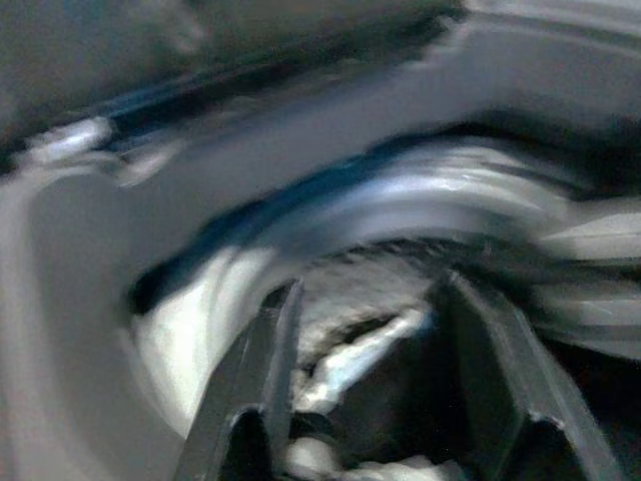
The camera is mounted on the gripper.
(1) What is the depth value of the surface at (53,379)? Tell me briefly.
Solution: It's roughly 13.4 centimeters from the lens.
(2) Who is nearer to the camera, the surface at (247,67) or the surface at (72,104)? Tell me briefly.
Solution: Looks like the surface at (72,104).
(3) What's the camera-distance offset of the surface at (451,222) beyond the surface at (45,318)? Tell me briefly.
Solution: It's 32.4 centimeters farther away.
